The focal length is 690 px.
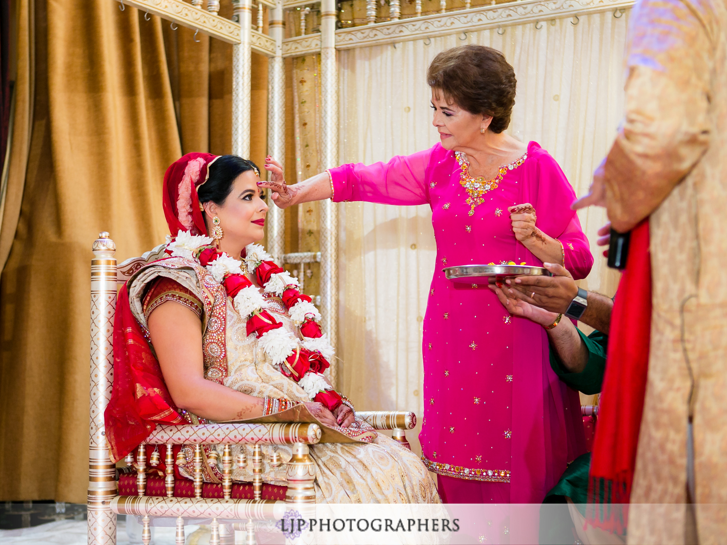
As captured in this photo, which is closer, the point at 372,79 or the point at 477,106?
the point at 477,106

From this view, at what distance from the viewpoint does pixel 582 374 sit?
2327 millimetres

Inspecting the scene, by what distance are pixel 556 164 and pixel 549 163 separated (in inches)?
1.1

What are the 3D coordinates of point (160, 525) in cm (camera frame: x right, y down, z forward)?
(-64, 80, 220)

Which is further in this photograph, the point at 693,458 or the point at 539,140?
the point at 539,140

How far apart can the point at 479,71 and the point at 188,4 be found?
164 centimetres

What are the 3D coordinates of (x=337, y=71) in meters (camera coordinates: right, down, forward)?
(-0.14, -1.11, 3.81)

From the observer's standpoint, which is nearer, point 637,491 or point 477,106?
point 637,491

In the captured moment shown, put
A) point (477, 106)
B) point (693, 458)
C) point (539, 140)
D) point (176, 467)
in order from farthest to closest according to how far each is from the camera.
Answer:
point (539, 140), point (477, 106), point (176, 467), point (693, 458)

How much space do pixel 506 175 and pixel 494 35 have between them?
1.26 meters

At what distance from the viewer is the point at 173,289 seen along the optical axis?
2.12 meters

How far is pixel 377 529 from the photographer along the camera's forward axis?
1.92m

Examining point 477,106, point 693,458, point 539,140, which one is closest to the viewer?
point 693,458

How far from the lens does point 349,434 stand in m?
2.09

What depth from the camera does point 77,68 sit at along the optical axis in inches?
139

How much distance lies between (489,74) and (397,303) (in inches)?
60.2

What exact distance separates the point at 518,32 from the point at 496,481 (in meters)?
2.18

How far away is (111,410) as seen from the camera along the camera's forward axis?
208 centimetres

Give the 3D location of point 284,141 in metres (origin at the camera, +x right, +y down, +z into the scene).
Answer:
(-0.45, -0.74, 3.94)

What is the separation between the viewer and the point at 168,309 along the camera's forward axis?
209 cm

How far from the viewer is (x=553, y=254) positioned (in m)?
2.34

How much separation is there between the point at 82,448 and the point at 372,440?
1883mm

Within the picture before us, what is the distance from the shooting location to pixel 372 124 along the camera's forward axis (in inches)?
147
